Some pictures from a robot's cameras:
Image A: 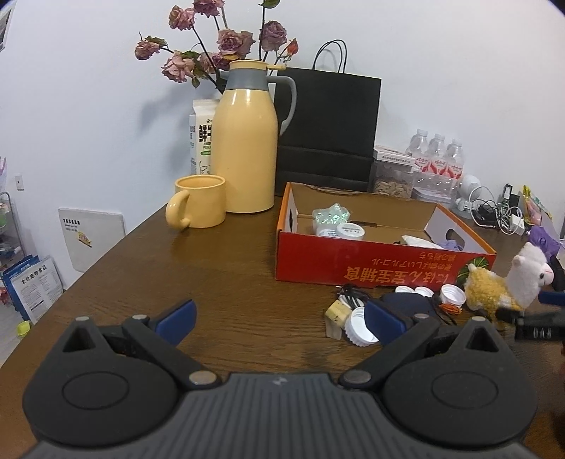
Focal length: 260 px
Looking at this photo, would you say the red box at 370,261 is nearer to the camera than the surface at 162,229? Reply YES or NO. YES
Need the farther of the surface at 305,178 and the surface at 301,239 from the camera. The surface at 305,178
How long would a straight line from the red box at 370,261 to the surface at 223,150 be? 0.34 m
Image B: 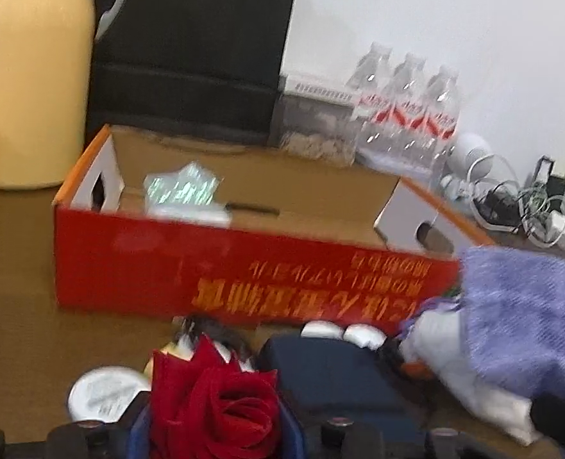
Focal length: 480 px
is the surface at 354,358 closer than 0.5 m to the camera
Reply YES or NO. YES
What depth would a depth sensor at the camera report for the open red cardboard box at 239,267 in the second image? 0.28 m
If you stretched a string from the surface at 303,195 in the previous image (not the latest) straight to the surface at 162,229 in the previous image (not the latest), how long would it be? 0.28 m
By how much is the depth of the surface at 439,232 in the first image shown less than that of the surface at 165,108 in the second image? 0.12 m
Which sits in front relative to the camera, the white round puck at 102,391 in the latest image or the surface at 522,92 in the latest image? The white round puck at 102,391 in the latest image
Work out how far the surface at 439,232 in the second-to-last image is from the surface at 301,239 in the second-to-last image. 0.34 m
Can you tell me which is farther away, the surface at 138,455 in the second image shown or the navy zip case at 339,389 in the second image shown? The navy zip case at 339,389 in the second image shown
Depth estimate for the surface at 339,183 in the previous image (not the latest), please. 0.64 m
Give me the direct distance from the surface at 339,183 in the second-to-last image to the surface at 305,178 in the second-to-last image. 0.09 m
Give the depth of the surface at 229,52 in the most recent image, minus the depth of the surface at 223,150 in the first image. 0.10 m
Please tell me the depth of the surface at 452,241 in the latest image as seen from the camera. 0.42 m
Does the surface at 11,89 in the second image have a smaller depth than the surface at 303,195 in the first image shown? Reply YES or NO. YES
